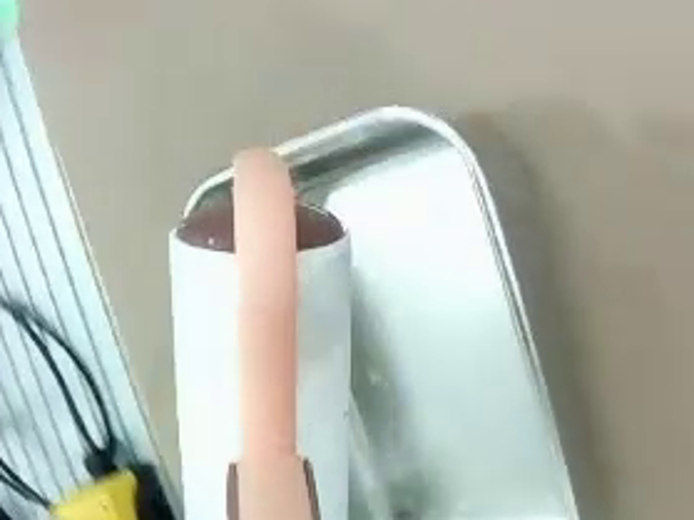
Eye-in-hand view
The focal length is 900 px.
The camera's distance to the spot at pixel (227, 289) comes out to 7.7 inches.
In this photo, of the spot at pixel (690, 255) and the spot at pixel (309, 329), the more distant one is the spot at pixel (690, 255).
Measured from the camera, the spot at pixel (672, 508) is 12.3 inches away.
